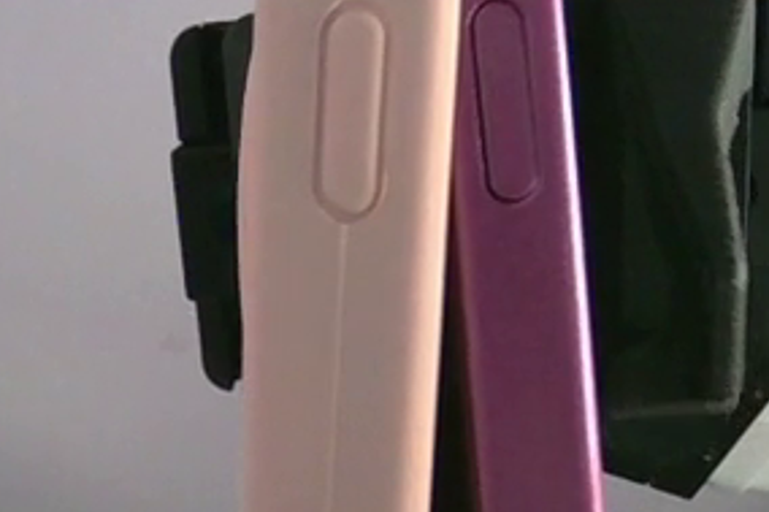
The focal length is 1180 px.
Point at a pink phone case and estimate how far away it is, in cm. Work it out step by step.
Pixel: (350, 98)
Opposite edges: (248, 392), (435, 402)
Size in the image = √((435 - 248)² + (402 - 392)²) = 187 px
Actual size ≈ 1.1 cm
Depth = focal length · actual size / size in the image = 1180 · 1.1 / 187 = 6.9 cm
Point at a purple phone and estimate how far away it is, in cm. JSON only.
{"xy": [515, 237], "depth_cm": 7.7}
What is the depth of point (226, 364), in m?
0.211
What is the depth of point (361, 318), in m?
0.066
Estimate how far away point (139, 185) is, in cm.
66.1
